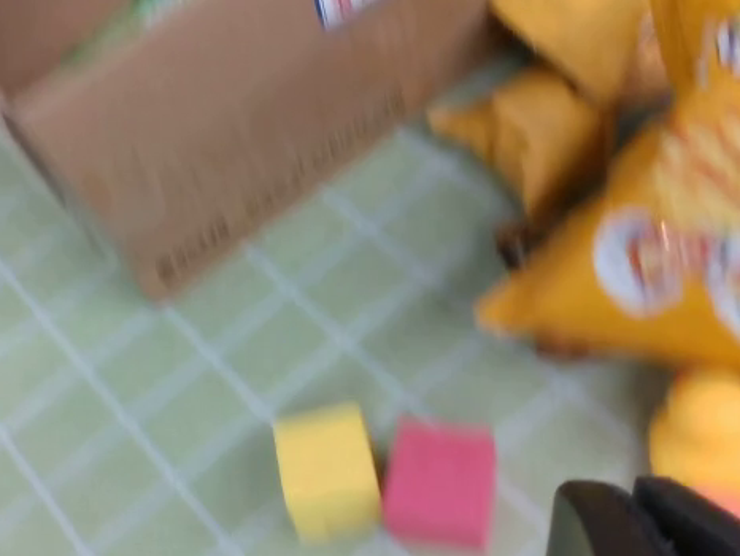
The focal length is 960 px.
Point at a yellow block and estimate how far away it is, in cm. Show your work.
Pixel: (327, 469)
Edge pixels: (280, 483), (373, 463)
Span in the image = sqrt((373 - 280)^2 + (483 - 463)^2) = 95 px
True span ≈ 3.6 cm
Distance = focal length * true span / span in the image = 960 * 3.6 / 95 = 36.4 cm
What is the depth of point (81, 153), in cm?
35.5
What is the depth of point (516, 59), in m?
0.480
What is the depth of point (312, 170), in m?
0.453
